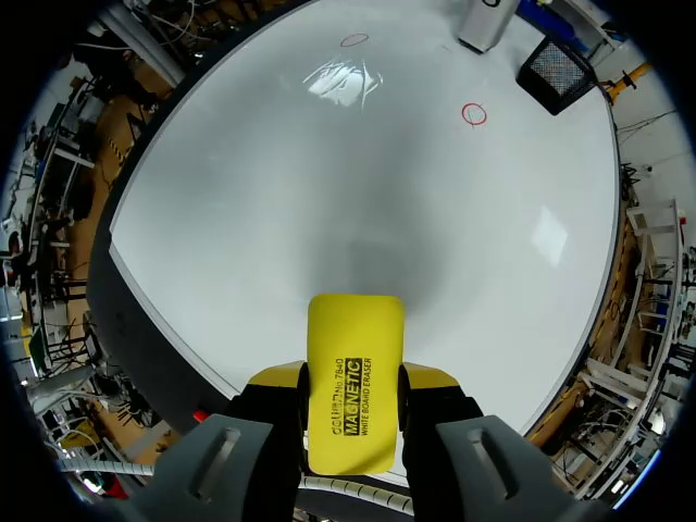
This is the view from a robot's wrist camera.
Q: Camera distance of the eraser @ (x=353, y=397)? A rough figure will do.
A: 9 cm.
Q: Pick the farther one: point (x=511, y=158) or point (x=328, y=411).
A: Point (x=511, y=158).
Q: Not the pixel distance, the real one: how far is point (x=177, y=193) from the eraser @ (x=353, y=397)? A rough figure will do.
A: 23 cm.
